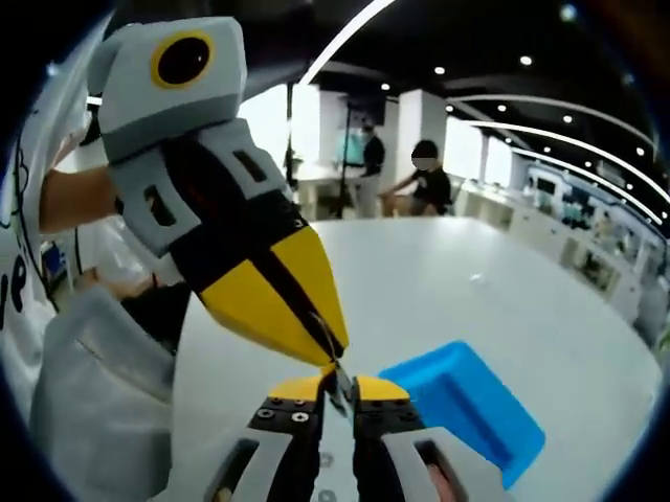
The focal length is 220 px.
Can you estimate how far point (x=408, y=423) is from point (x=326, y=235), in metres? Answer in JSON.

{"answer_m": 0.584}

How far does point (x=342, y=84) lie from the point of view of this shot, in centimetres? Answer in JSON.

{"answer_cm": 301.7}

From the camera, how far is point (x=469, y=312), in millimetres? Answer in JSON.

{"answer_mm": 345}

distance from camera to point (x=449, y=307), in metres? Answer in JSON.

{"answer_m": 0.358}

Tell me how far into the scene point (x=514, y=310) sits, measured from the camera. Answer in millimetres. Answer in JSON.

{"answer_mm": 342}

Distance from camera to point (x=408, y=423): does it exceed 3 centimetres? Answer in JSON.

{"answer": true}

